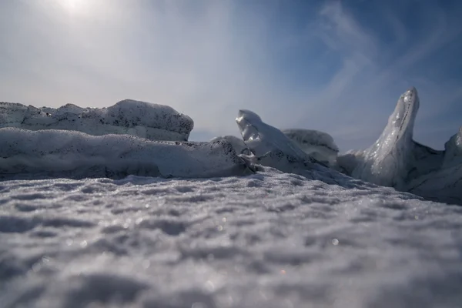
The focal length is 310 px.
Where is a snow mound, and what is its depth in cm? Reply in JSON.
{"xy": [270, 144], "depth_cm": 167.4}
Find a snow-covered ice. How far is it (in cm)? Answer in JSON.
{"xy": [315, 144], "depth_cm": 255.9}
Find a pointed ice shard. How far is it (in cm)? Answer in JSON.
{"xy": [392, 146], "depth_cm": 171.5}
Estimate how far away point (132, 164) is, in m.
1.13
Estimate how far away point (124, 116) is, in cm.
158.6
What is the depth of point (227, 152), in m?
1.21
